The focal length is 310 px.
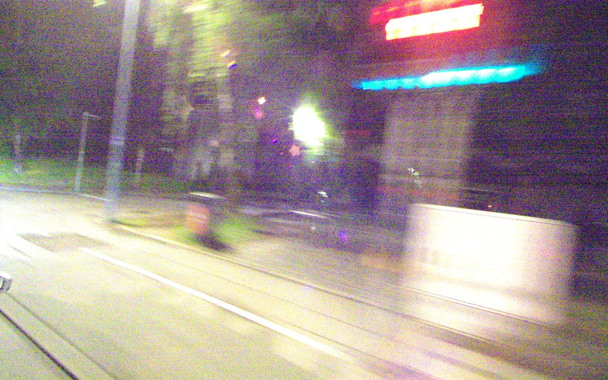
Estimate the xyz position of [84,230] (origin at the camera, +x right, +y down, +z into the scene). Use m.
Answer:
(-4.96, 0.69, 7.02)

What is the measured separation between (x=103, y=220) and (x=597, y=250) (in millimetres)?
17112

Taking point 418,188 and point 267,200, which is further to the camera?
point 267,200

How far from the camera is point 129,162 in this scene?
1010 inches

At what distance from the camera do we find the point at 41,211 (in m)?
9.28

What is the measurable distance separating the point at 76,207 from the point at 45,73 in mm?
13646

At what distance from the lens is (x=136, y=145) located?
80.1ft

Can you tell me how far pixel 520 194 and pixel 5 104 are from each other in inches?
1131

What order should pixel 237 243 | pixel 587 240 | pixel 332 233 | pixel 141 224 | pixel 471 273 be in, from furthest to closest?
1. pixel 587 240
2. pixel 332 233
3. pixel 141 224
4. pixel 237 243
5. pixel 471 273

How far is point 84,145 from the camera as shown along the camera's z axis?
1034 inches

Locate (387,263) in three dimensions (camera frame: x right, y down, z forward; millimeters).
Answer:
(1810, 1391, 6915)

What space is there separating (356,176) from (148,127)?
1710cm

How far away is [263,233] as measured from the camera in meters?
9.34

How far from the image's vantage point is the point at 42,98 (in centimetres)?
1782

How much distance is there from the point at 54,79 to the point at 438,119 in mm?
25304

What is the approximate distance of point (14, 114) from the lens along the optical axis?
17.0m

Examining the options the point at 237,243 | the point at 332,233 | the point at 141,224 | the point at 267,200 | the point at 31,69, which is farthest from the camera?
the point at 267,200

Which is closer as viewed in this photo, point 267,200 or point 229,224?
point 229,224

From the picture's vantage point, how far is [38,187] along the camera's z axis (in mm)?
15846

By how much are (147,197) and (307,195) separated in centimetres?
1802

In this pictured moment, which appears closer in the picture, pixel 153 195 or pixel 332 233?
pixel 332 233

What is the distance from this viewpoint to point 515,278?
3.49 metres

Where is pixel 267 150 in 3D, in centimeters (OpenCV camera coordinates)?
(-768, -933, 6355)
